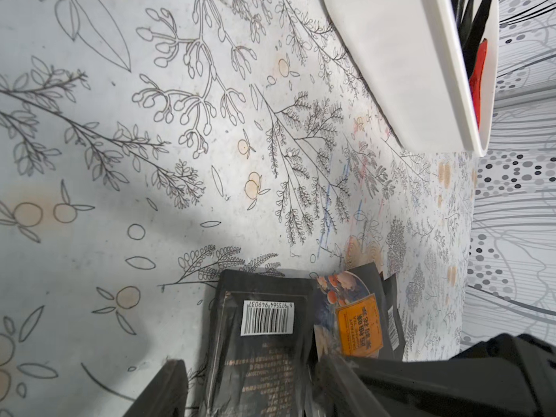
The distance between the lens and the flat black barcode-labelled sachet at (260, 374) is 134 mm.
From the lens, the orange-labelled sachet at (356, 329) is about 187 mm away.
In this image, the depth of the surface at (191, 155) is roughly 112 mm.
Relative to the camera, the white plastic tub at (412, 62) sits at a depth of 192 mm.
Of the surface at (210, 251) and the surface at (135, 166), the lower depth value goes to the surface at (135, 166).
From where the picture was taken, the surface at (4, 181) is about 67 mm away.
The actual distance between the surface at (135, 166) and the orange-labelled sachet at (356, 329) is close to 168 mm.
The z-distance from the camera to the surface at (220, 182) is 124 mm.
